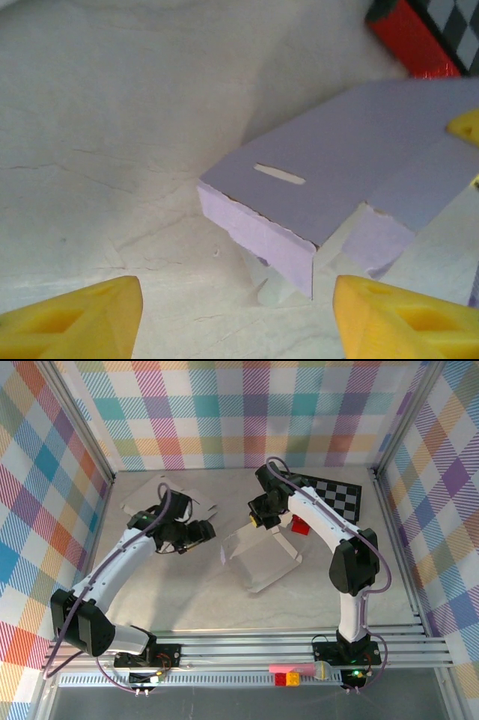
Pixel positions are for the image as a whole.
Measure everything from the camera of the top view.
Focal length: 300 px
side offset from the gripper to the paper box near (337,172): 6.1 centimeters to the right
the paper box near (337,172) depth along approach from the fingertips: 9.4 centimeters
